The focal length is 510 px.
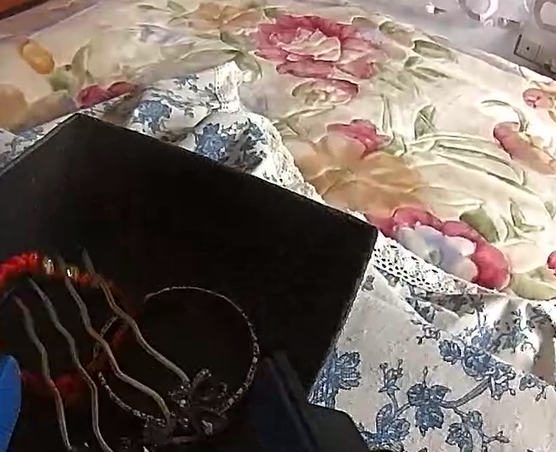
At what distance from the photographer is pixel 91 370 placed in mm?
162

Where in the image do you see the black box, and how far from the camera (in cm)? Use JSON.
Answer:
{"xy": [141, 176], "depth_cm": 19.0}

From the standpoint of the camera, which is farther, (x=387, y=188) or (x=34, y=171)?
(x=387, y=188)

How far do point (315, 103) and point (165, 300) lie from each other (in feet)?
2.29

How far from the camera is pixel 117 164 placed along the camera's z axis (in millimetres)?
191

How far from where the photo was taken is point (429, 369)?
0.20 m

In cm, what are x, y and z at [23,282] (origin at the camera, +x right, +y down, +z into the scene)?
(-9.7, 2.2, 18.0)

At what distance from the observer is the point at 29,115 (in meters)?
0.69

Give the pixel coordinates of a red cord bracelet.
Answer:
[6, 281]

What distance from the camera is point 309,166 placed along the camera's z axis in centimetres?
69.7

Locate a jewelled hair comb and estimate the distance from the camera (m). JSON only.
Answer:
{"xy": [108, 380], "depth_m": 0.160}

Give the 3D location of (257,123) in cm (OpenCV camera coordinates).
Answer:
(-2.3, -12.7, 63.7)

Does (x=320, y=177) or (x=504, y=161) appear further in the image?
(x=504, y=161)

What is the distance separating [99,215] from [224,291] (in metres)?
0.06

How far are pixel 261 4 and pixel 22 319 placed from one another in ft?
3.59

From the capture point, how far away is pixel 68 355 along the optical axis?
0.17m

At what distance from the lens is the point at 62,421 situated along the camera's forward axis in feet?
0.49

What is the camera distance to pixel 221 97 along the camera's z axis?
2.563ft

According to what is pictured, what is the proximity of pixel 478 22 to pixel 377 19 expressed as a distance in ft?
2.76

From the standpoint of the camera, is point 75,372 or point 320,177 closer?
point 75,372

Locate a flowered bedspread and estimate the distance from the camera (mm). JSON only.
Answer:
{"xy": [391, 91], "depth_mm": 920}
